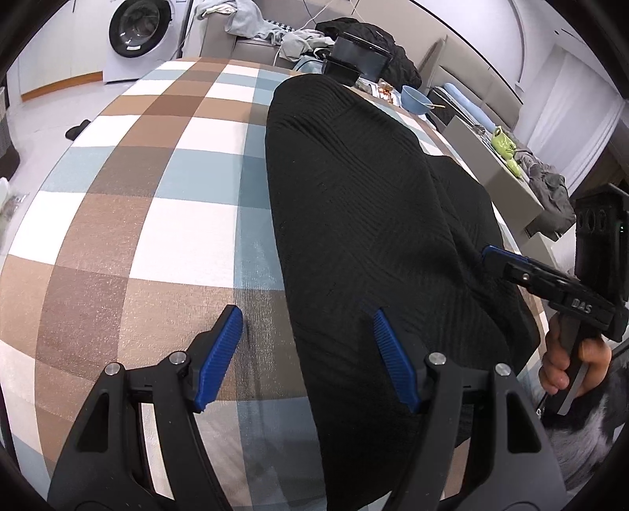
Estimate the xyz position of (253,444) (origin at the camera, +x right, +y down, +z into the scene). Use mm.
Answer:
(-31, 112, 99)

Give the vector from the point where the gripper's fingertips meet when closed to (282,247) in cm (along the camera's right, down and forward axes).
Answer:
(-1.7, -3.4, 3.6)

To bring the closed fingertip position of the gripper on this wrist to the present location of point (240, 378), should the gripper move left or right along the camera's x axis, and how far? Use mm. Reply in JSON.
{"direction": "left", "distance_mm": 39}

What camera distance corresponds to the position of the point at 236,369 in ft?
0.405

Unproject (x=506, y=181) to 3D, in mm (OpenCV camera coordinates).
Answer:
(747, -244, 644)

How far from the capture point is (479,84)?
1837 mm

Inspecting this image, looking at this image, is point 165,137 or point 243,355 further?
point 165,137

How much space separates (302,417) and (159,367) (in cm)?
9.4

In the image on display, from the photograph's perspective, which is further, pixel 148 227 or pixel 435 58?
pixel 435 58

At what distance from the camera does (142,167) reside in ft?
0.591

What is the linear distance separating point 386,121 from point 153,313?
0.318m

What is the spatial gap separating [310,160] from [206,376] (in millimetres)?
185

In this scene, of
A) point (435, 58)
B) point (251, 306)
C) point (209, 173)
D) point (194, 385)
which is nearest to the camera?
point (194, 385)

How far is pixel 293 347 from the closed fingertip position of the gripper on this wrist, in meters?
0.034

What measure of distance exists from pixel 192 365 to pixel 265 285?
9.4 centimetres

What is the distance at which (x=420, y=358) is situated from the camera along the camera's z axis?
0.253 ft

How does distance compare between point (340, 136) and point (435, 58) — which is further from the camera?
point (435, 58)

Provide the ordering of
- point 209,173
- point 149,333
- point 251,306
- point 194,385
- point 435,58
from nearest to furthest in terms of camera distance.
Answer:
point 194,385, point 149,333, point 251,306, point 209,173, point 435,58

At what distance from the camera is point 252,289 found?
0.157 meters

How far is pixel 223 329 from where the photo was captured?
0.312 feet

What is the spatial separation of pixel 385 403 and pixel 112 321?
177 mm

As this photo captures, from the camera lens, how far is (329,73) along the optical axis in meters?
0.897

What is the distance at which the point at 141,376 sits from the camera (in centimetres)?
6.2

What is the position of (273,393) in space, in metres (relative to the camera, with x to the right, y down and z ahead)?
(-0.021, 0.087, 0.122)

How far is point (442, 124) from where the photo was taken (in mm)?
1898

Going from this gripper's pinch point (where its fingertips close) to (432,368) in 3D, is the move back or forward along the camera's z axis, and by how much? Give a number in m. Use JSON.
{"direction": "back", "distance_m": 0.061}

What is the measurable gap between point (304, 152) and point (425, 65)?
2845 millimetres
